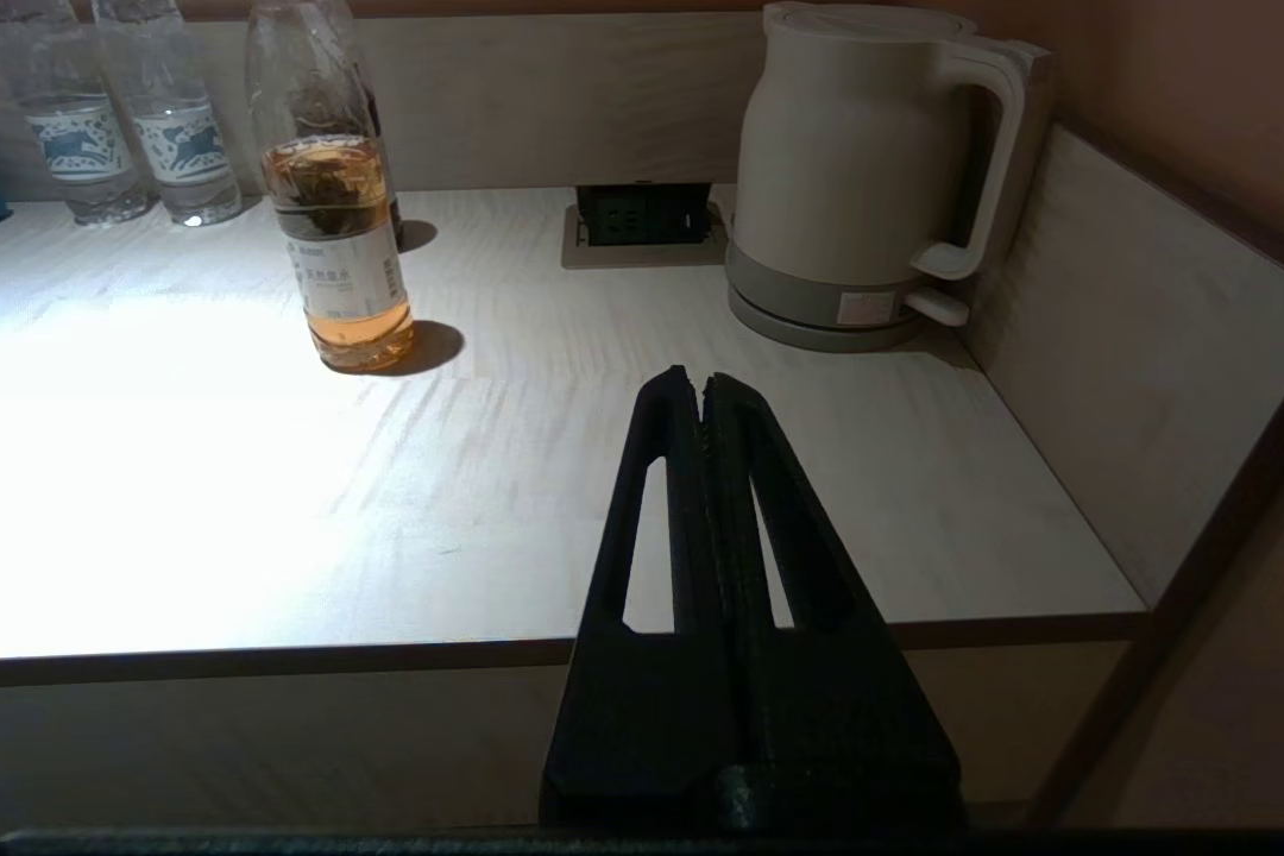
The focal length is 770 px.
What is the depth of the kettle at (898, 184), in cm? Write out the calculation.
Physical size ~ 16.7 cm
Edge pixels: (739, 155), (1019, 207)
Apparent size = sqrt((1019 - 739)**2 + (207 - 155)**2) = 285 px
Distance from the camera = focal length * physical size / apparent size = 770 * 16.7 / 285 = 45.1 cm
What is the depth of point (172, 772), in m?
0.36
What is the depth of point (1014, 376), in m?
0.44
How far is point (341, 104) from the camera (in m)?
0.41
